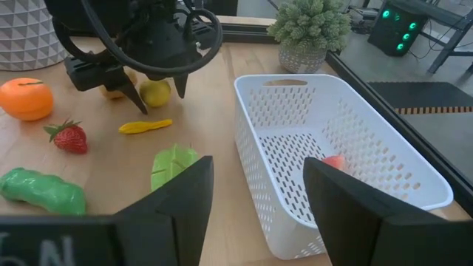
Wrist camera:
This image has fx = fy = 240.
is the strawberry at (68,134) left of the jaws
(Y/N) Y
Depth estimate for the strawberry at (68,134), please. Use cm. Digits only. 27.0
how far is the lemon at (155,89) away from the gripper tips
Use cm. Digits only. 27.7
